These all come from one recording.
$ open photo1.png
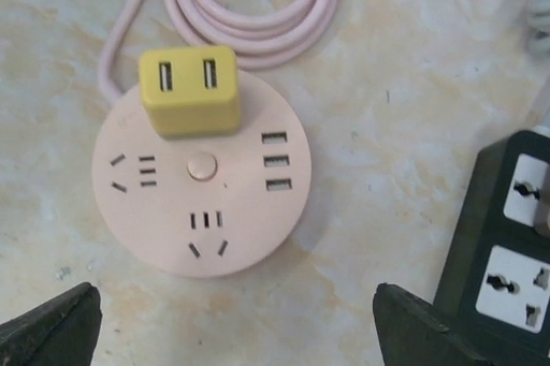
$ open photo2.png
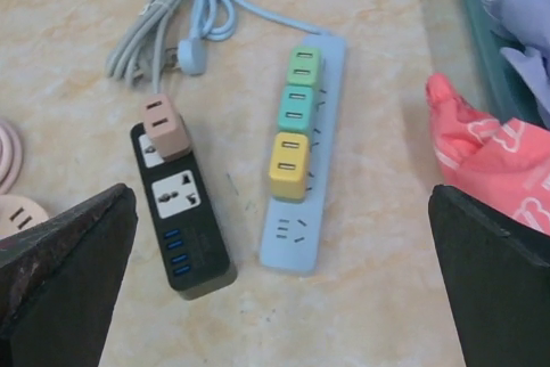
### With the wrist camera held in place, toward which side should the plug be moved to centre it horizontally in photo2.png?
right

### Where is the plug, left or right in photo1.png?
left

